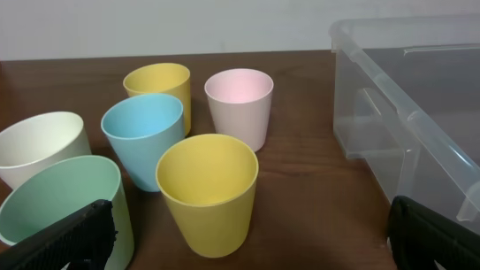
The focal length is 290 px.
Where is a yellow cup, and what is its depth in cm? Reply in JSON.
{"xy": [209, 166], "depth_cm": 25.3}
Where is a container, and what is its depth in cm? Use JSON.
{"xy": [430, 97], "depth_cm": 38.6}
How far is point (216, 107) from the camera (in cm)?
31.1
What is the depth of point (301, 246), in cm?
24.8
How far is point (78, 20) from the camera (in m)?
0.555
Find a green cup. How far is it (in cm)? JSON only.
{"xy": [80, 181], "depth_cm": 23.3}
